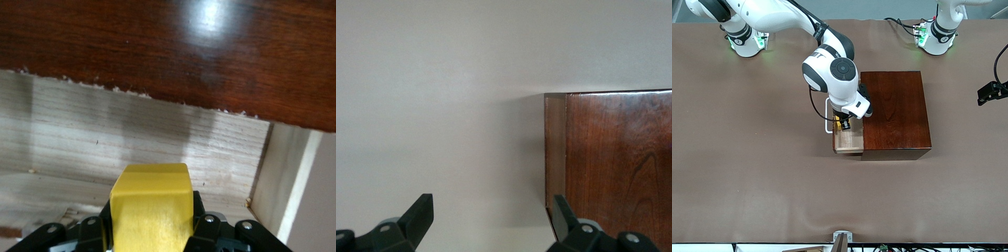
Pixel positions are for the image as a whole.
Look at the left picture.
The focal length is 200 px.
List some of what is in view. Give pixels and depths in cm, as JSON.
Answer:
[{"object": "block", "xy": [151, 202], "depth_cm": 12.1}]

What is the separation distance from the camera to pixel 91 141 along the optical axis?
20.5 centimetres

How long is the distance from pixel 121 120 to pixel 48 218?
0.102 meters

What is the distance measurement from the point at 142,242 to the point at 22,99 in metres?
0.175

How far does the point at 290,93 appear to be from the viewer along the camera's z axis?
112 millimetres

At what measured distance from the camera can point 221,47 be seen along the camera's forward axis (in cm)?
10.7

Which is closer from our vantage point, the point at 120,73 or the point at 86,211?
the point at 120,73

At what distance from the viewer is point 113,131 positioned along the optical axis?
8.01 inches

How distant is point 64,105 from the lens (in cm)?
19.8

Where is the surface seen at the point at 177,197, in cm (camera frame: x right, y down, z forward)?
(0.5, 4.2, 11.9)

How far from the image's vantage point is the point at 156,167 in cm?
15.7

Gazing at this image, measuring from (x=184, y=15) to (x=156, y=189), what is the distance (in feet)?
0.324

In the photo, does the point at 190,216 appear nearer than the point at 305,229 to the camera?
Yes

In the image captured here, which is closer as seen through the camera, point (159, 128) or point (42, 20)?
point (42, 20)

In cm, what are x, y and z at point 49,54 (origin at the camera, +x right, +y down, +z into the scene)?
(-6.3, -3.8, 10.6)

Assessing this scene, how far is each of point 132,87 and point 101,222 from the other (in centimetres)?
7.7

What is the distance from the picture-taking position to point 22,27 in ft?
0.340

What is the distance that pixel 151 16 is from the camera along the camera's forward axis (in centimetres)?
10.4
